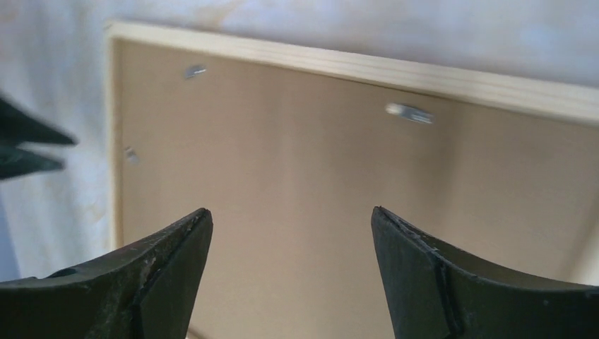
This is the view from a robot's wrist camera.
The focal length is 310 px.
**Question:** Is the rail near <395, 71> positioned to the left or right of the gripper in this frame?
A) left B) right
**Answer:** B

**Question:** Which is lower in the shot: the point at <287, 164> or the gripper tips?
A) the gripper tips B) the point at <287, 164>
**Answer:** A

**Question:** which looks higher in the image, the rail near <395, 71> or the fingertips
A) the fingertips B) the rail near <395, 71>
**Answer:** B

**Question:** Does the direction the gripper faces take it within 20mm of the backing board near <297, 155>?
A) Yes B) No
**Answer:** B

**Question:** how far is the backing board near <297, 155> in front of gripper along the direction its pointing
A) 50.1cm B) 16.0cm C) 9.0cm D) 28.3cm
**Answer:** C

